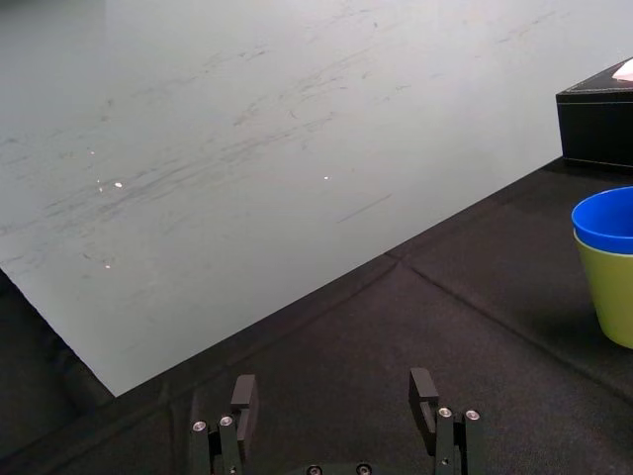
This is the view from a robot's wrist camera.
Of the black table at (475, 327) and the spot at pixel (201, 219), is the latter farther from the camera? Reply YES or NO.
YES.
